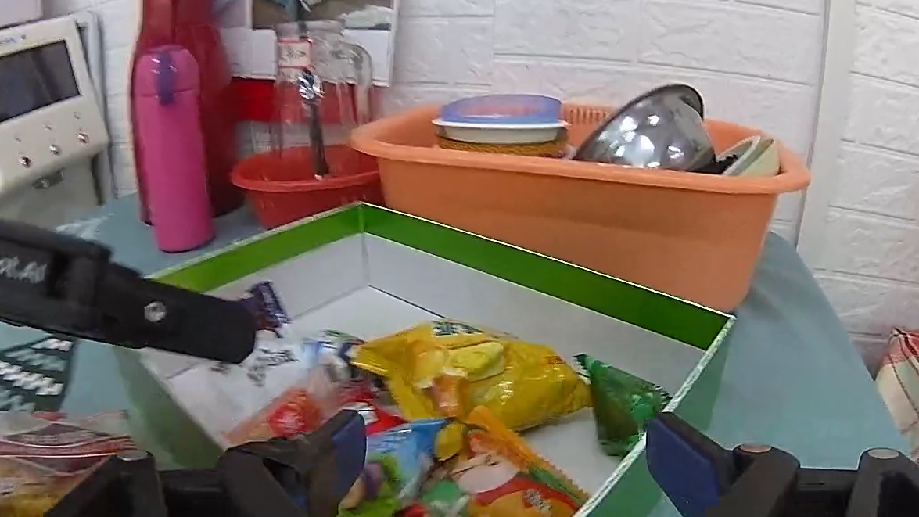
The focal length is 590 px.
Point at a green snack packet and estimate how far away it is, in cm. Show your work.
Location: (625, 401)
Edges: (597, 434), (626, 371)
Span in pixels = sqrt((626 - 597)^2 + (434 - 371)^2) = 69 px
Real span ≈ 3.3 cm
Distance = focal length * real span / span in pixels = 590 * 3.3 / 69 = 28.2 cm
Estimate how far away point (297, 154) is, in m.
0.58
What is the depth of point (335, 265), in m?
0.41
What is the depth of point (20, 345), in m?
0.33
